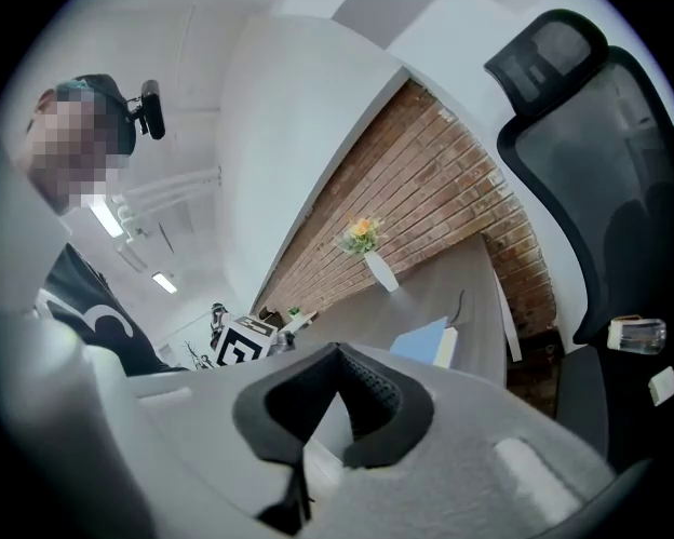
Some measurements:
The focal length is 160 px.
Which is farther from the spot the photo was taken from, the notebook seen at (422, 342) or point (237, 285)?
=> Point (237, 285).
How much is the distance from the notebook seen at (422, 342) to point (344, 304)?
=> Approximately 843 millimetres.
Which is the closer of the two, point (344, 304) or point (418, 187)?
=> Point (418, 187).
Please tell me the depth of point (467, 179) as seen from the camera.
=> Approximately 483 millimetres.
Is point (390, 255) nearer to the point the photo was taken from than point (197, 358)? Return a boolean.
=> True
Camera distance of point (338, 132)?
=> Approximately 589 millimetres.
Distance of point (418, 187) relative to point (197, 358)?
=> Approximately 5471 millimetres.
